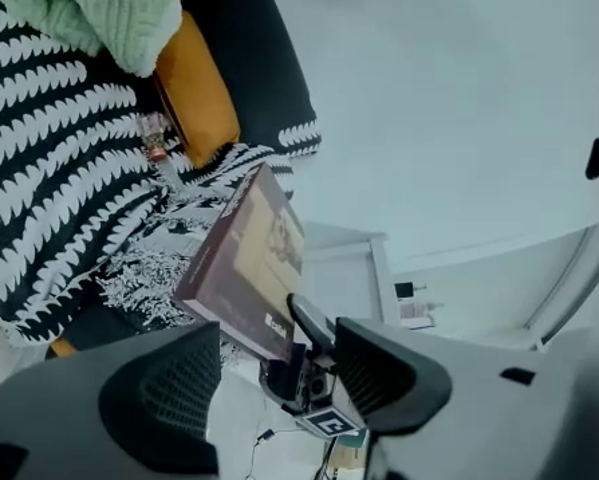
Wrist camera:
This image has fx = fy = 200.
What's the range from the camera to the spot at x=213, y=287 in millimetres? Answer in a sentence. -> From the viewpoint of this photo, the spot at x=213, y=287 is 143 mm away.
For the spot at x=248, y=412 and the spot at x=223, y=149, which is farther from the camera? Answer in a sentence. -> Ranking the spot at x=248, y=412 and the spot at x=223, y=149 by depth, the farther comes out as the spot at x=248, y=412.
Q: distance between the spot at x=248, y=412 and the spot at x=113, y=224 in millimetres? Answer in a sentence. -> The spot at x=248, y=412 and the spot at x=113, y=224 are 1329 mm apart.
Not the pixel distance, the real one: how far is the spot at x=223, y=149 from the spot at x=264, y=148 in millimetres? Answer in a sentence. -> The estimated distance from the spot at x=264, y=148 to the spot at x=223, y=149 is 116 mm.
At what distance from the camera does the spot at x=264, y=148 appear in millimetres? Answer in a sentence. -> The camera sees the spot at x=264, y=148 at a depth of 487 mm.
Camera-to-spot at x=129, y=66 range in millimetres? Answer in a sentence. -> The distance from the camera to the spot at x=129, y=66 is 181 mm.
